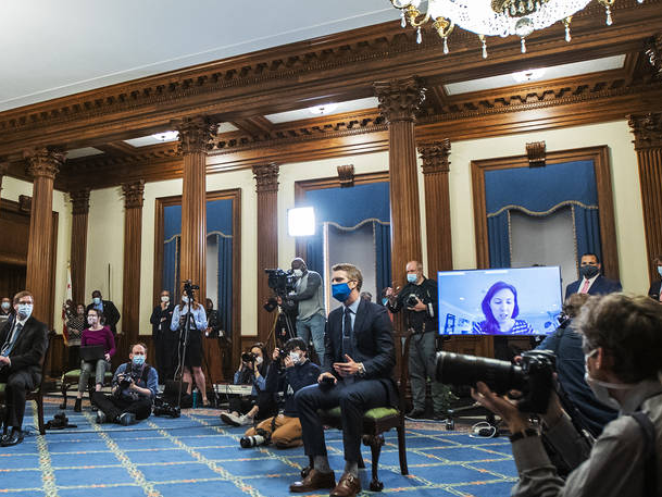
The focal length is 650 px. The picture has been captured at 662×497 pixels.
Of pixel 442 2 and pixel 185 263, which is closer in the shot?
pixel 442 2

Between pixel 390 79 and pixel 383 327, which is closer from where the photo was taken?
pixel 383 327

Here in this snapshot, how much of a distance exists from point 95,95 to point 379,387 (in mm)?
6822

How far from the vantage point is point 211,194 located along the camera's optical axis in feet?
37.3

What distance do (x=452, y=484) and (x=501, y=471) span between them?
57 centimetres

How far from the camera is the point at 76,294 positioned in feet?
39.4

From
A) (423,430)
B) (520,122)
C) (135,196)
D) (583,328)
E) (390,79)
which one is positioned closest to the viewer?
(583,328)

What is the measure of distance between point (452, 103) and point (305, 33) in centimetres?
291

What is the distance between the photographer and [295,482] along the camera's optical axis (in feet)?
13.2

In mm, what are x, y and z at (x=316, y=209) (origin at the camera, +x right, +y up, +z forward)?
(-274, 642, 10609)

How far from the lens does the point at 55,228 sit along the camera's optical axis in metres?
12.2

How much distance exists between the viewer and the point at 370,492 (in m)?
3.91

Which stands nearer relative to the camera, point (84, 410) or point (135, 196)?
point (84, 410)

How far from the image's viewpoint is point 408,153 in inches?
306

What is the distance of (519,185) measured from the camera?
978 cm

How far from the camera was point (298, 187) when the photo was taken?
35.4 feet

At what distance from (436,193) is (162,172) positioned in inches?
199

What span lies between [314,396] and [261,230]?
6.96 meters

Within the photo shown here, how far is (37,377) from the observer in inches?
211

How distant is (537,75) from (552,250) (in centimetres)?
242

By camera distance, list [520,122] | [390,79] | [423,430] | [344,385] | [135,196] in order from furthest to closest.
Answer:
[135,196], [520,122], [390,79], [423,430], [344,385]

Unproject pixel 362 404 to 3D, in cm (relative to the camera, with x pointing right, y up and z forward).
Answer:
(17, -93, 401)

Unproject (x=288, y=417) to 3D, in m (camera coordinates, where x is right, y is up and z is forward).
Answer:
(-0.36, -1.33, 5.20)
